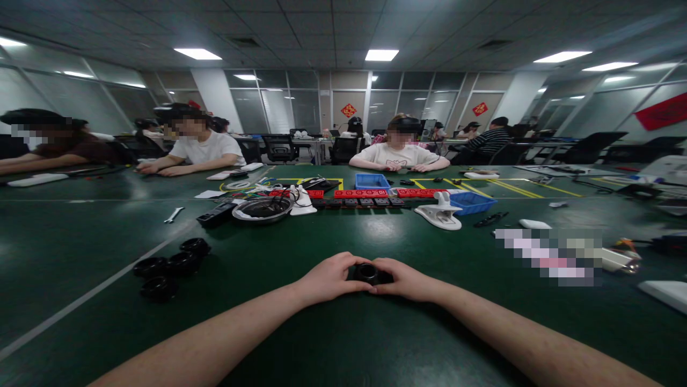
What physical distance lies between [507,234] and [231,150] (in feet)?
5.049

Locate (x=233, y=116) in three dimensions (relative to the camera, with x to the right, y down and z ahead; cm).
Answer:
(-303.6, -300.5, 473.9)

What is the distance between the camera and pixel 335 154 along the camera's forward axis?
2411mm

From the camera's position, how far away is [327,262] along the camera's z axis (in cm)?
27.3

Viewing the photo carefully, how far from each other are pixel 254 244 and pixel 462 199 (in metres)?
0.711

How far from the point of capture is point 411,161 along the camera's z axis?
1221 mm

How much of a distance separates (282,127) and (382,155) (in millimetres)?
6525

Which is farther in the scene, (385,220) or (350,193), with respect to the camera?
(350,193)

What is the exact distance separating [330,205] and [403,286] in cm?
35.9

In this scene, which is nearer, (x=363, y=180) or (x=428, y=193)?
(x=428, y=193)

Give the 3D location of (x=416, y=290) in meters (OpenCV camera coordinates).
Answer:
(0.112, 0.186, 0.248)

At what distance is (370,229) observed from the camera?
46.8 centimetres

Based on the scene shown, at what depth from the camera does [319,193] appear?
0.612 meters

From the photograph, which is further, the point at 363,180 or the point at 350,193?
the point at 363,180

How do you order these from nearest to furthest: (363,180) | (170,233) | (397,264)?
1. (397,264)
2. (170,233)
3. (363,180)

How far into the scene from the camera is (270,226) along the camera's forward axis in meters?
0.480

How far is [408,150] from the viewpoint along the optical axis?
1.235 meters

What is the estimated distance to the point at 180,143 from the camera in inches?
45.68

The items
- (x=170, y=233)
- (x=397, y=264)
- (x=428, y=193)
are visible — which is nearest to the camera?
(x=397, y=264)

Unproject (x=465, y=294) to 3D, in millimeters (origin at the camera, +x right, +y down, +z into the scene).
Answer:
(172, 182, 232)

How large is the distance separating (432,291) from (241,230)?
0.469 metres

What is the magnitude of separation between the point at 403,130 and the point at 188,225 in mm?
1251

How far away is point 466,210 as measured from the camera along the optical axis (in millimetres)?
529
